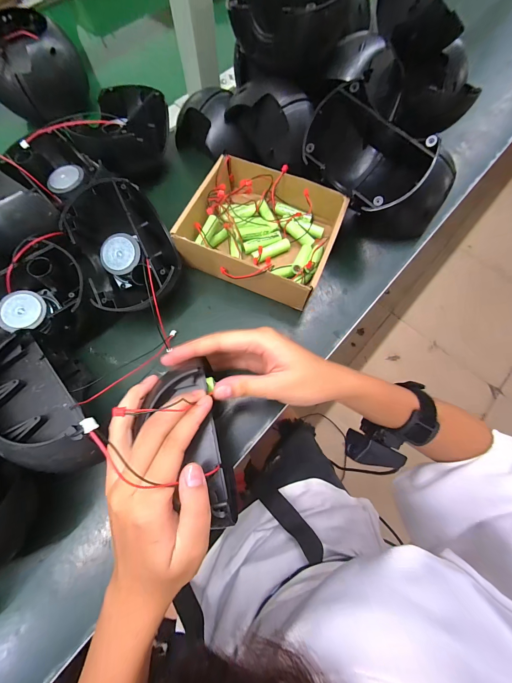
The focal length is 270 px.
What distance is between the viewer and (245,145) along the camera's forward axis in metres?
0.354

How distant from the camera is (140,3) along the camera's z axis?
61.5cm

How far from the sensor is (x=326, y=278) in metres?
0.335

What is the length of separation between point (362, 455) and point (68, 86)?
2.042ft

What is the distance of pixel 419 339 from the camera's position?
1.139m

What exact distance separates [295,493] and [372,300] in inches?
12.99

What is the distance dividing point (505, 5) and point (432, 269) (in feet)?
2.529

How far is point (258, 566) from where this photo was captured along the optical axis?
1.167ft

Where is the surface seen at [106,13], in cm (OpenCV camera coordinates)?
(-33.6, -73.5, 60.8)

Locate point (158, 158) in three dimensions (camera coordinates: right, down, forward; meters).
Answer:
(-0.136, -0.256, 0.380)

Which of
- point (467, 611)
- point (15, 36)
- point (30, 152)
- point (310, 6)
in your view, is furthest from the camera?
point (15, 36)

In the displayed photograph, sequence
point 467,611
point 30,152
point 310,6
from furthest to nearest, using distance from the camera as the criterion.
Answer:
point 30,152, point 310,6, point 467,611

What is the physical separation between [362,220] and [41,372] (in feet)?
1.405

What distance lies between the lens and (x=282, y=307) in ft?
1.063

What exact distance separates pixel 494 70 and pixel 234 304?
2.333ft

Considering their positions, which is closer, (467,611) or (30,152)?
(467,611)

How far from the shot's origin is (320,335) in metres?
0.313

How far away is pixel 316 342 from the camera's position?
0.310 m

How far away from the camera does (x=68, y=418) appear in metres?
0.213

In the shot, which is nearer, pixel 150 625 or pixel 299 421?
pixel 150 625

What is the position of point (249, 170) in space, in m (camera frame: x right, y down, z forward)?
(-0.009, -0.217, 0.344)

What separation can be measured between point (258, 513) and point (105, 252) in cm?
43.7

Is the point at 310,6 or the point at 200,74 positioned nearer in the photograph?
the point at 310,6
